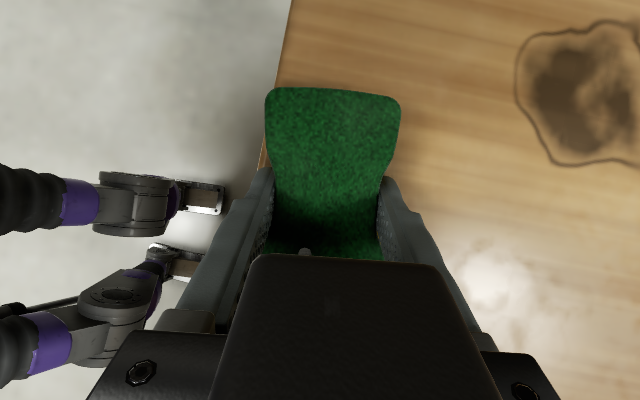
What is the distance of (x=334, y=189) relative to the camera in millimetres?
146

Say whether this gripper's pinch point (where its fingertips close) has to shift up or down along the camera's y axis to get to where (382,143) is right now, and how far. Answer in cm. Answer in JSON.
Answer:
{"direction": "up", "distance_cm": 1.9}

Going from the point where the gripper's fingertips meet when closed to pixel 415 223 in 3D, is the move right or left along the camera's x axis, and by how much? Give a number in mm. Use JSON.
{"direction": "right", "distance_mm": 35}

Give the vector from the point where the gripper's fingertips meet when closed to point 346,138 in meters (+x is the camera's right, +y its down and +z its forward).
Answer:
(0.009, -0.021, -0.023)

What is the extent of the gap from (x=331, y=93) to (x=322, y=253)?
75mm

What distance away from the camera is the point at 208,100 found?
89.1 cm

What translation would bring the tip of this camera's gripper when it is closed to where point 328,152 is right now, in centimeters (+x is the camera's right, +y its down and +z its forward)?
(0.1, -1.4, -2.3)

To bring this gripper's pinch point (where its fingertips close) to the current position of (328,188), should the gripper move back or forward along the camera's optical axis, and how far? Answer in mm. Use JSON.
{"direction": "back", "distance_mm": 23}

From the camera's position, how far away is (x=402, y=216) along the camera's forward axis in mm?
127

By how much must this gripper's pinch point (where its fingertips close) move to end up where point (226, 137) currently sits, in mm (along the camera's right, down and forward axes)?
(-272, -172, 726)

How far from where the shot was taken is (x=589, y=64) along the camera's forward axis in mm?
181

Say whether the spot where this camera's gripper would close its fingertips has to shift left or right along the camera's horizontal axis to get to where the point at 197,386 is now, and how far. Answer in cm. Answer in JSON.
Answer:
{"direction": "left", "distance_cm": 2.3}

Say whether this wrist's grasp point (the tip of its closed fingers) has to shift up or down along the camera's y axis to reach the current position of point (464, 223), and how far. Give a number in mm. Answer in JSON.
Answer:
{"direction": "down", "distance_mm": 21}

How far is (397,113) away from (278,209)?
0.07 metres

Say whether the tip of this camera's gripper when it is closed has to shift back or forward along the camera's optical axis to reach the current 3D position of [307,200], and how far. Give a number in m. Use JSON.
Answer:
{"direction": "back", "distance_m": 0.023}

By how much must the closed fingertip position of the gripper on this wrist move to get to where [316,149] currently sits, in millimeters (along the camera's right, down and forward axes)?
(-5, -16, -23)

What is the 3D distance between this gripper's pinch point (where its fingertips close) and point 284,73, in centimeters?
6.9

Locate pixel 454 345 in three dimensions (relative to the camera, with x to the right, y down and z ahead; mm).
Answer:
(16, 18, 37)

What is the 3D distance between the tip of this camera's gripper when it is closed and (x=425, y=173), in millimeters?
60

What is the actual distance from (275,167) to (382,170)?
0.05 m
